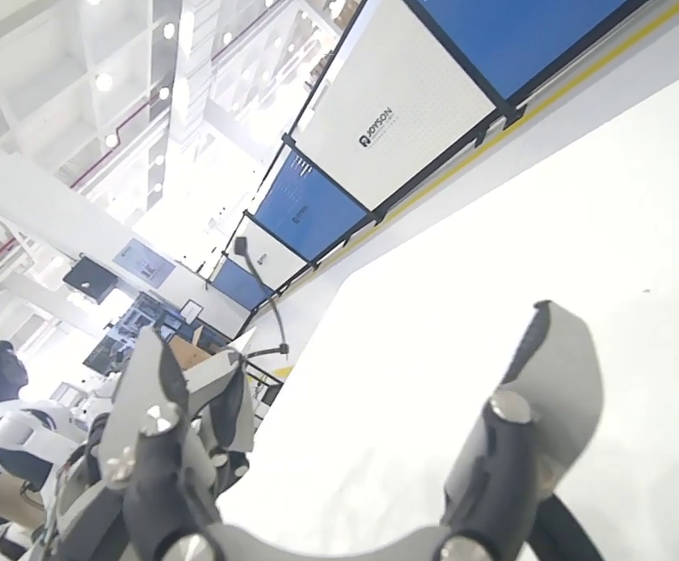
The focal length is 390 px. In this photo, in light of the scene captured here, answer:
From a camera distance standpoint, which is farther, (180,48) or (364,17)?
(180,48)

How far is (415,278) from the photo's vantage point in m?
0.487

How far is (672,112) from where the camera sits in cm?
29.5

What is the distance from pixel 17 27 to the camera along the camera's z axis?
411.2 centimetres

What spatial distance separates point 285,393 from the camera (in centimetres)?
62.7

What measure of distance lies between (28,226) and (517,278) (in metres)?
4.978

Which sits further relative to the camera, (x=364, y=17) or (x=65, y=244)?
(x=65, y=244)

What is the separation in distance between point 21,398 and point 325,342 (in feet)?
5.125

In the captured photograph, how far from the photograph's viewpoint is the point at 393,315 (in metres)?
0.474

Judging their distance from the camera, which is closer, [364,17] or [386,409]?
[386,409]

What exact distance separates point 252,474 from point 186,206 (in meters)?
6.289

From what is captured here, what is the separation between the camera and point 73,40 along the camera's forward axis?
4.658m

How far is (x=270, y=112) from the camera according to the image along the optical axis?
6416 mm

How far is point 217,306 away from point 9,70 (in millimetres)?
3376

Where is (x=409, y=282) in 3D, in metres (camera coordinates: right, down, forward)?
(0.099, 0.005, 0.496)

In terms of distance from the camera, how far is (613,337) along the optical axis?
212 millimetres

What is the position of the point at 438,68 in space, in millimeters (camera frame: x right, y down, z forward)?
(588, -1203, 2238)
